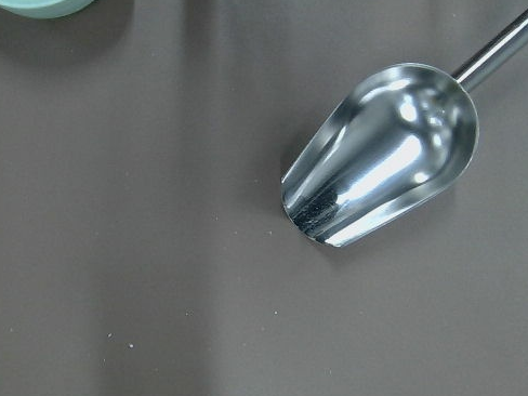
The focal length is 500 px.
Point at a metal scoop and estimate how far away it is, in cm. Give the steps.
Location: (392, 147)
Edge pixels: (401, 64), (462, 171)
Size in the image = √((462 − 401)² + (171 − 64)²) = 123 px
True size ≈ 8.9 cm
Distance from the camera = focal length × true size / size in the image = 500 × 8.9 / 123 = 36.2 cm
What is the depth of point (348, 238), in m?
0.38
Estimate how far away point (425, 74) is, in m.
0.36
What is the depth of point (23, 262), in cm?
41.5
